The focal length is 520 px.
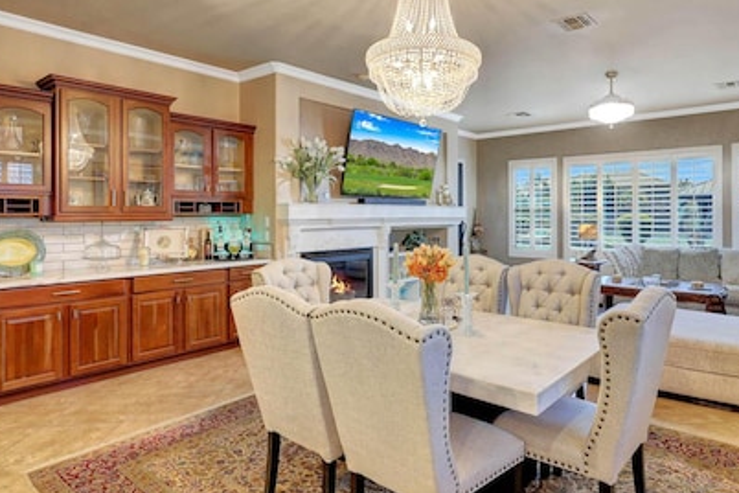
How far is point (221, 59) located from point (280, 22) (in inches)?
50.5

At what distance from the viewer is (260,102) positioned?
5185 mm

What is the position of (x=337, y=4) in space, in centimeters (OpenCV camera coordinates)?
(-21, -165, 346)

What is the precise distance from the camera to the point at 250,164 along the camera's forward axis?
528 cm

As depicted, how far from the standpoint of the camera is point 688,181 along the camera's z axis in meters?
6.64

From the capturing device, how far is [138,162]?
4.57 meters

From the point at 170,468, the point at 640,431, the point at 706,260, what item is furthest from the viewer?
the point at 706,260

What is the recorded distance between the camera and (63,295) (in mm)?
3988

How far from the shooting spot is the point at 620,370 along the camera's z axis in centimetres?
182

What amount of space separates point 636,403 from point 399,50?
1929mm

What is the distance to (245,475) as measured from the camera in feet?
9.23

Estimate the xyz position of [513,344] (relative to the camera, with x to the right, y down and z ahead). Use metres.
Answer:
(0.69, 0.46, 2.42)

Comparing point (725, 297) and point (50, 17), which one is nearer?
point (50, 17)

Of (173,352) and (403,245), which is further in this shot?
(403,245)

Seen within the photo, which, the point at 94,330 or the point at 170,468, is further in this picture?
the point at 94,330

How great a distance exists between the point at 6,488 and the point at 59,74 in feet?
9.99

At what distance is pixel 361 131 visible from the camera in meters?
5.54

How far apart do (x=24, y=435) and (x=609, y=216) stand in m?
7.07

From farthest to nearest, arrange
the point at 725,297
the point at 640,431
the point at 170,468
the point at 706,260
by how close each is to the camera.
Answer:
the point at 706,260
the point at 725,297
the point at 170,468
the point at 640,431

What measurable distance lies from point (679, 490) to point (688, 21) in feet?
10.3

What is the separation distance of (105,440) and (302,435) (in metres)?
1.62

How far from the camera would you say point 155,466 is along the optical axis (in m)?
2.93

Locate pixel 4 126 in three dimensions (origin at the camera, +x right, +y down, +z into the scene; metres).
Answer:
(-2.57, -0.87, 3.90)
